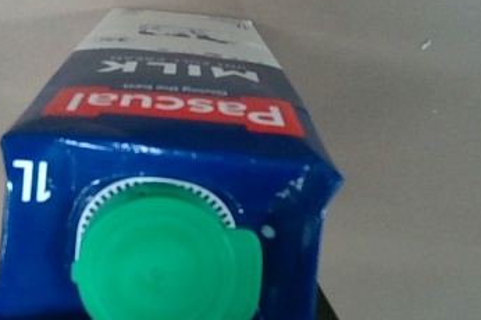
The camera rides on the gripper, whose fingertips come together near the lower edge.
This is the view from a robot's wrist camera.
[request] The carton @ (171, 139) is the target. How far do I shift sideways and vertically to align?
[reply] Shift it 12 mm right and 60 mm up.
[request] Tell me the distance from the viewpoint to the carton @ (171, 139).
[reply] Close to 108 mm.
